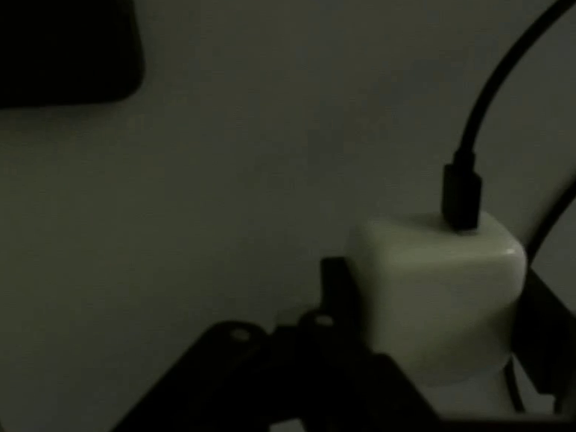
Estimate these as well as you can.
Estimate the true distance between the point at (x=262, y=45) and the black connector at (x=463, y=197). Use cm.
Estimated: 8.8 cm.
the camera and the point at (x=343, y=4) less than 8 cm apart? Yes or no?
no
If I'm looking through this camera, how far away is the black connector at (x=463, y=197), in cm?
Approximately 13.5 cm.
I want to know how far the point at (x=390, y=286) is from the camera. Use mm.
Maybe 133 mm.
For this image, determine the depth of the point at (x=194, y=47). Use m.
Roughly 0.187 m from the viewpoint.
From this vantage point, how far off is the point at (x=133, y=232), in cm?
Around 21.3 cm.
